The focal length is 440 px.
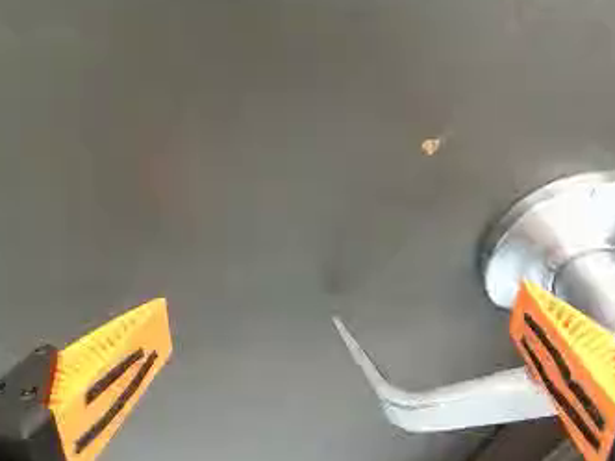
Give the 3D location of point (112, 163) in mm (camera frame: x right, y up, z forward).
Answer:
(-73, 25, 168)

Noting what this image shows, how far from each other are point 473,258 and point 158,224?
0.145m

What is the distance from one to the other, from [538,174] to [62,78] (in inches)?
7.31

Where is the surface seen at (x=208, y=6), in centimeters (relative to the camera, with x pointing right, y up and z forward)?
(-3.1, 7.1, 13.7)

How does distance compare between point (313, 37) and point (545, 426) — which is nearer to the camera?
point (313, 37)

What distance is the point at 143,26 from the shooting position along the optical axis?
0.140 m

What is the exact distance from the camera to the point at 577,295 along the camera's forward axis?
0.185m

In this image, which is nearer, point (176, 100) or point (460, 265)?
point (176, 100)

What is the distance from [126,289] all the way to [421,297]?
5.59 inches

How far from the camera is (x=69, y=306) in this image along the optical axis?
21.2cm

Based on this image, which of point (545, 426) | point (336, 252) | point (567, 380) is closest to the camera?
point (567, 380)

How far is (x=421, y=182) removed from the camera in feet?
0.598

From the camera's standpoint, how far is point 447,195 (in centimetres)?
18.7

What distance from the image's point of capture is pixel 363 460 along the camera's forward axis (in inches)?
13.08

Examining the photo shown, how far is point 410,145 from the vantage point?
172 mm

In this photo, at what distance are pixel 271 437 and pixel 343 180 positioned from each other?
0.202 m

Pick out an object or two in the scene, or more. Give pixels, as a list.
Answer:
- handle (465, 404)

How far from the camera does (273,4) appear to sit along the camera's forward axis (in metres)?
0.137
